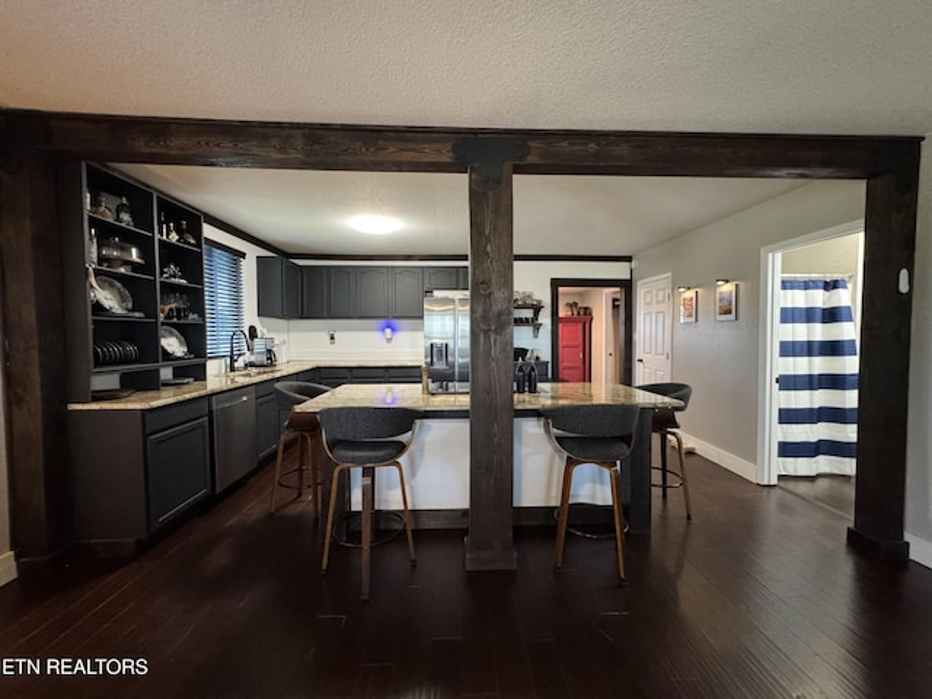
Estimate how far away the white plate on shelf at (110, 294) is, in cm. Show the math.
Opposite edges: (92, 285), (133, 305)
Physical size ≈ 30.4 cm
Size in the image = √((133 - 92)² + (305 - 285)²) = 46 px
Focal length ≈ 420 px
Depth = focal length · physical size / size in the image = 420 · 30.4 / 46 = 277.6 cm
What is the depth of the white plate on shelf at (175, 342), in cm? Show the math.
Opposite edges: (167, 325), (178, 358)
Physical size ≈ 27.7 cm
Size in the image = √((178 - 167)² + (358 - 325)²) = 35 px
Depth = focal length · physical size / size in the image = 420 · 27.7 / 35 = 332.4 cm
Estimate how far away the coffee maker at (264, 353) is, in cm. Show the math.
Opposite edges: (264, 337), (264, 366)
Physical size ≈ 32.8 cm
Size in the image = 366 - 337 = 29 px
Depth = focal length · physical size / size in the image = 420 · 32.8 / 29 = 475.0 cm
